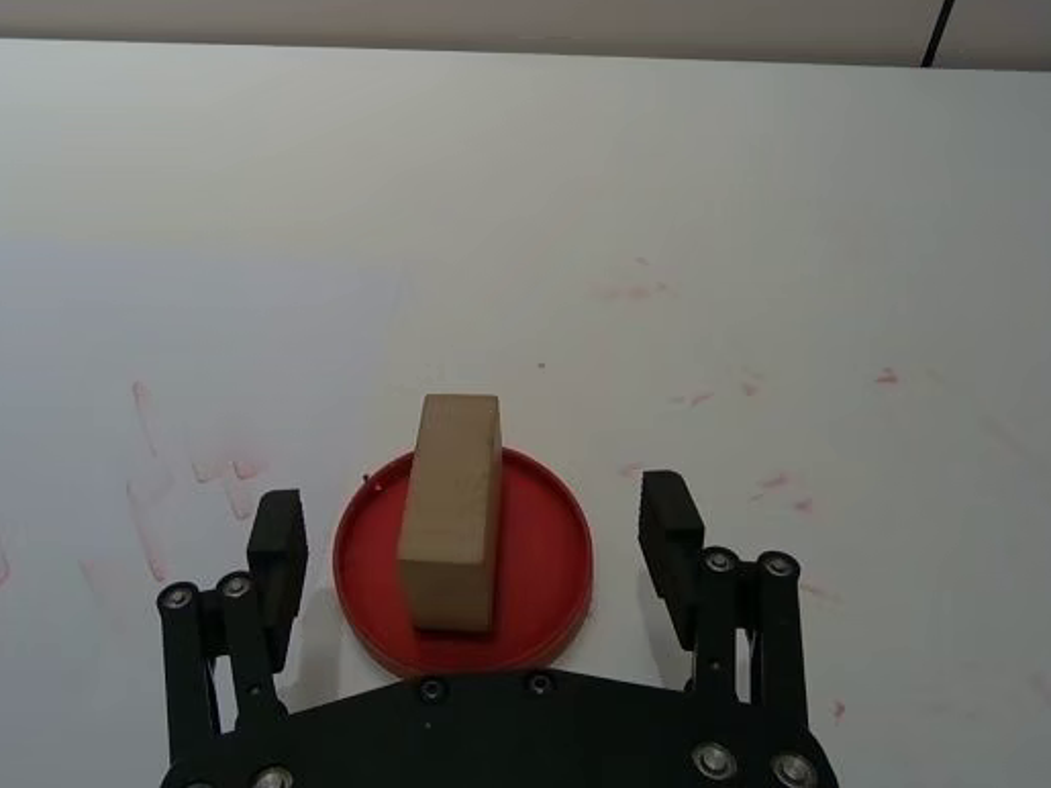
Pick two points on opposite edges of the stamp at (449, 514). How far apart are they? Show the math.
Real size ≈ 5.7 cm
Edge pixels: (442, 630), (458, 394)
Apparent size = √((458 - 442)² + (630 - 394)²) = 237 px
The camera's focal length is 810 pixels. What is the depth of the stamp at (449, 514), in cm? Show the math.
Distance from the camera = focal length × real size / apparent size = 810 × 5.7 / 237 = 19.5 cm
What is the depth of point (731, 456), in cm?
24.3
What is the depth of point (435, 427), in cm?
20.1
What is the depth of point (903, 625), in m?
0.204
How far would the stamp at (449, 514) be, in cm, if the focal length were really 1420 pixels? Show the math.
Distance from the camera = focal length × real size / apparent size = 1420 × 5.7 / 237 = 34.2 cm
